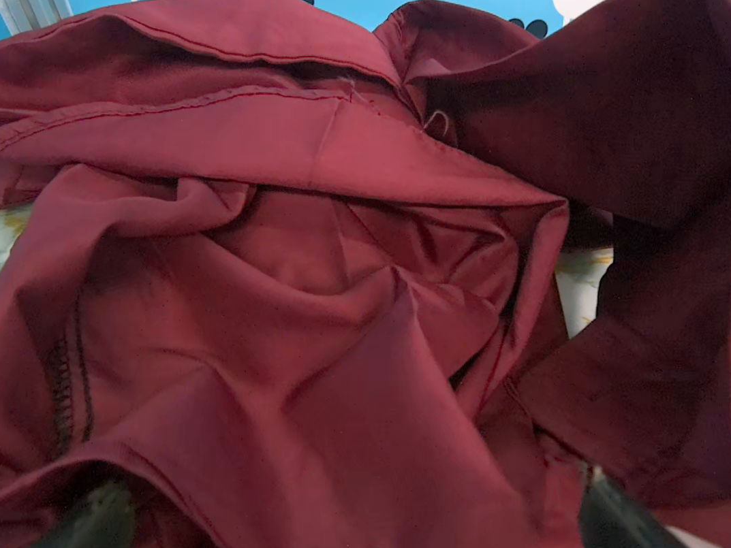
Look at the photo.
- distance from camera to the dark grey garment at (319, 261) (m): Not in this picture
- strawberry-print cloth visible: No
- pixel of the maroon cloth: (308, 295)
